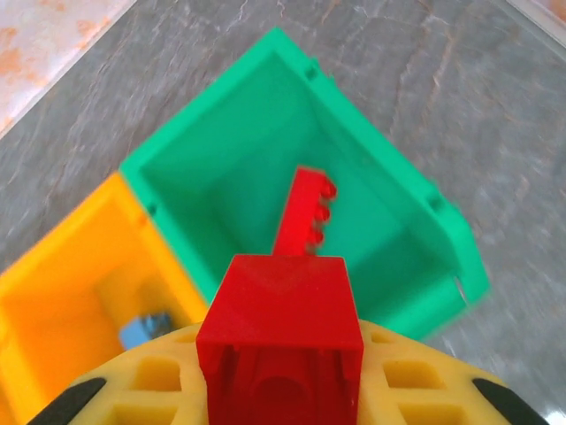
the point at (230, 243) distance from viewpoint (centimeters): 23.8
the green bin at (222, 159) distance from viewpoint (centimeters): 24.2
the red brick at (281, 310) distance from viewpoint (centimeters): 6.9
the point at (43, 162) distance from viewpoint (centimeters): 31.3
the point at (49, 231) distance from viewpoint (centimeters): 30.2
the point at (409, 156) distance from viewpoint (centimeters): 23.8
